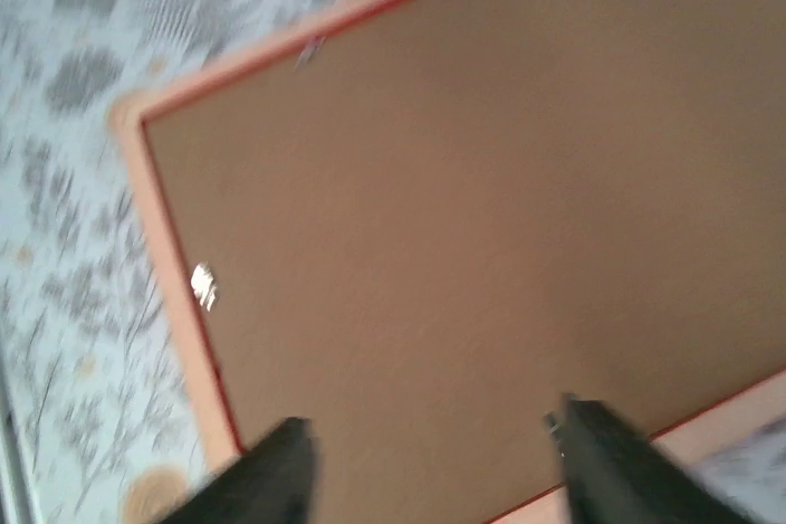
How much reach is still needed along the approach axis to get level with the small metal clip at (203, 279)?

0.181m from the fingertips.

Whether the small metal clip at (203, 279) is to the gripper's right.

no

